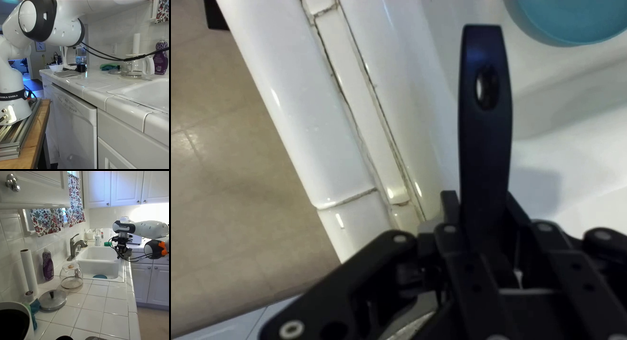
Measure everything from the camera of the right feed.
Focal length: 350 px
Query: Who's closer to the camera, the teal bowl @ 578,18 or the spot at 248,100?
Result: The teal bowl @ 578,18
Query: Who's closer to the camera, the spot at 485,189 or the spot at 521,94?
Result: The spot at 485,189
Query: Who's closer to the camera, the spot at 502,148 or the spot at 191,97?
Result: The spot at 502,148
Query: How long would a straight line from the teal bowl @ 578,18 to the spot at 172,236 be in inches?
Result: 55.2 inches
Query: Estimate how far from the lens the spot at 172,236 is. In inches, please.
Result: 50.0 inches
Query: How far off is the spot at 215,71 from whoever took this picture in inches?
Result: 44.0 inches
